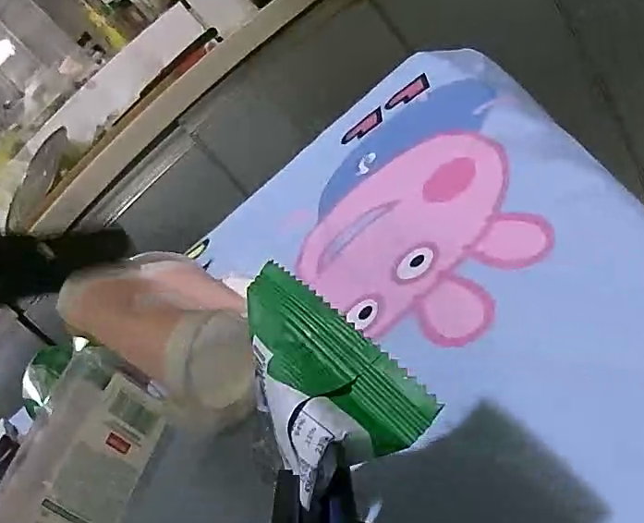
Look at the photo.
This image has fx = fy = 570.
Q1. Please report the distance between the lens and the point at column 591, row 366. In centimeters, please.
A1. ~14.9 centimeters

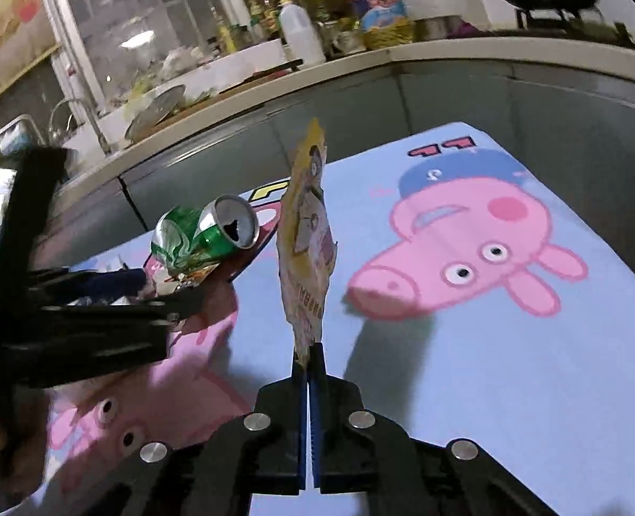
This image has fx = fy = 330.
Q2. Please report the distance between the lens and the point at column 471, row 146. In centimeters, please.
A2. ~32.4 centimeters

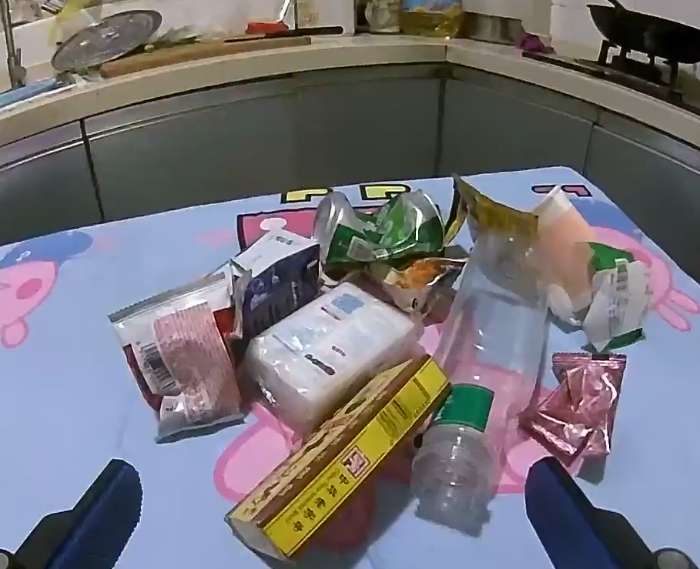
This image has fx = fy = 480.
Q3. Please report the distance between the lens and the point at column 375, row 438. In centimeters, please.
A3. ~21.3 centimeters

